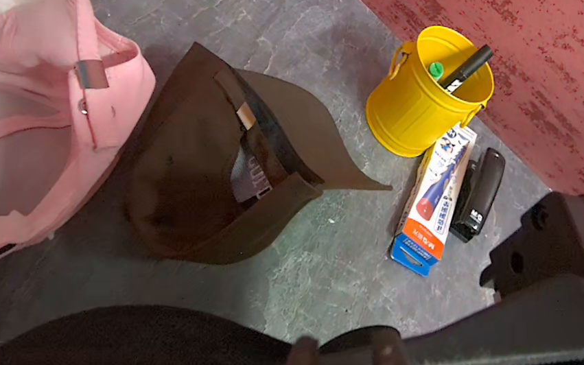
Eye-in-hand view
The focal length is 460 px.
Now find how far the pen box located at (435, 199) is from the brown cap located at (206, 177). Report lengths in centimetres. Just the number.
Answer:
24.6
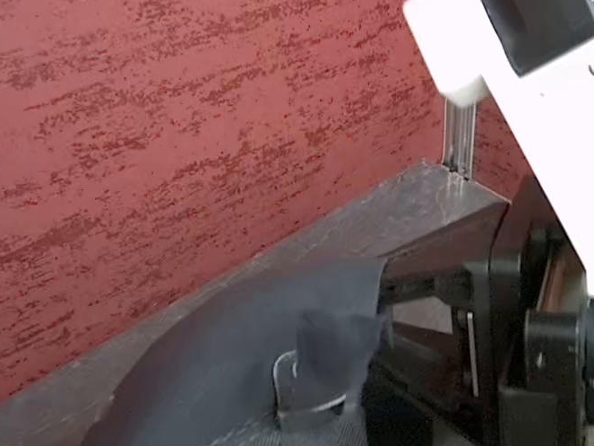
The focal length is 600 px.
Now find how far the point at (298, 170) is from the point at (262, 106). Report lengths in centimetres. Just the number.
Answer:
9.7
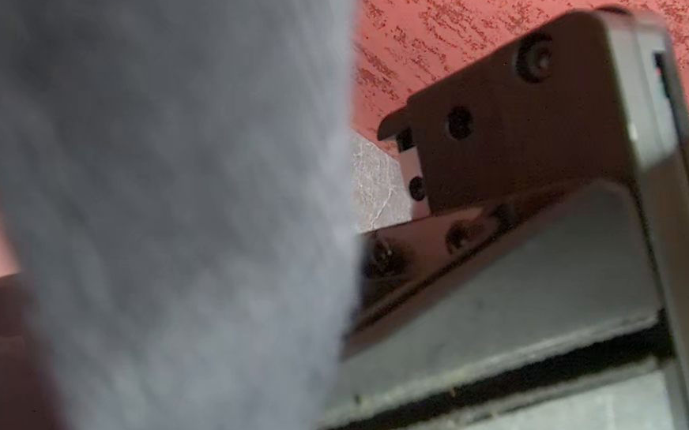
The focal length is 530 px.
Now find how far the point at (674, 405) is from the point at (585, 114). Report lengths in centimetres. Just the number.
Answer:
4.8
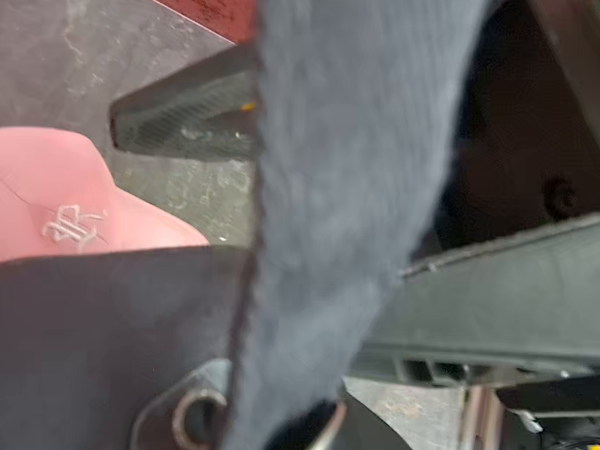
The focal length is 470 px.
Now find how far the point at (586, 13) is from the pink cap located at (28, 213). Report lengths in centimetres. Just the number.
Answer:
40.2
